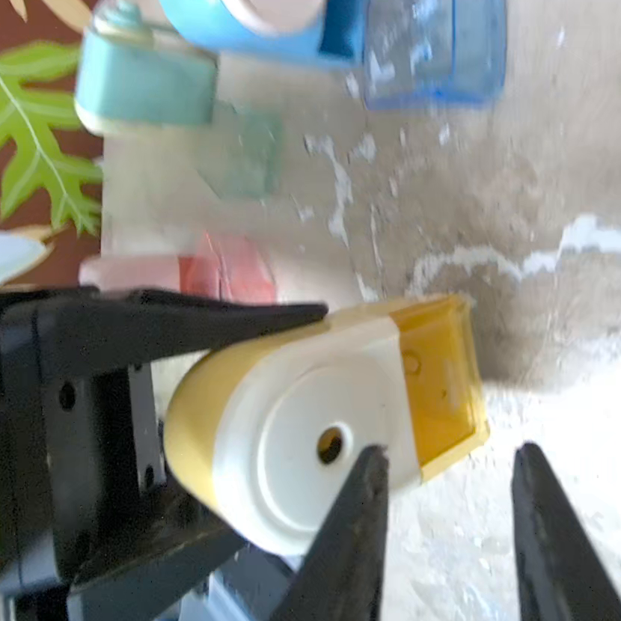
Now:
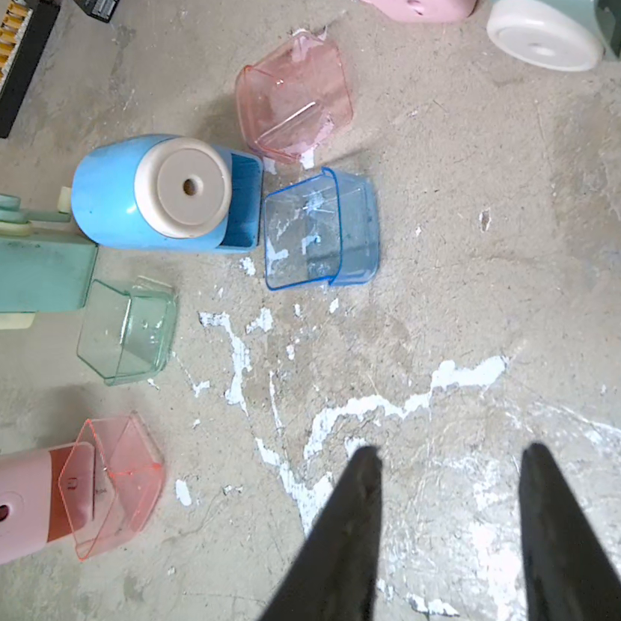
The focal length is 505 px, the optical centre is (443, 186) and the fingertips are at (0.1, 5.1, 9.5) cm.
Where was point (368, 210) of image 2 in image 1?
[492, 10]
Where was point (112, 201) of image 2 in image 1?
out of view
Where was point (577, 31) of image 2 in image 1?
out of view
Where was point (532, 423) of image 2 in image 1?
out of view
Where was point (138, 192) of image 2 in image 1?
out of view
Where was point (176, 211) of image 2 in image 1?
out of view
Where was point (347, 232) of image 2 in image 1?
[463, 41]
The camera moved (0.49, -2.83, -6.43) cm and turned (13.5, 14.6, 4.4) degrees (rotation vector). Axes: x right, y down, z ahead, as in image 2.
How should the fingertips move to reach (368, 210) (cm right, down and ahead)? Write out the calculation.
Same point in image 1: (492, 10)
Lens distortion: small, but non-square pixels can throw off triangulation
Depth ≈ 27.5 cm
Right of the camera = (x − centre x) × depth / focal length = (368 − 443) × 27.5 / 505 = -4.1 cm
Down from the camera = (y − centre y) × depth / focal length = (210 − 186) × 27.5 / 505 = 1.3 cm
Offset = (right, down, depth) − fingertips = (-4.1, 1.3, 27.5) − (0.1, 5.1, 9.5) = (-4.2, -3.8, 18.0) cm
Is that point where the fingertips would close? no
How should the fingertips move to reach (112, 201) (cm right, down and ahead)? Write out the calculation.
Same point in image 1: out of view, so can't triangulate
Depth ≈ 25.2 cm
Right of the camera = (x − centre x) × depth / focal length = (112 − 443) × 25.2 / 505 = -16.5 cm
Down from the camera = (y − centre y) × depth / focal length = (201 − 186) × 25.2 / 505 = 0.7 cm
Offset = (right, down, depth) − fingertips = (-16.5, 0.7, 25.2) − (0.1, 5.1, 9.5) = (-16.6, -4.4, 15.7) cm
Is that point where the fingertips would close? no
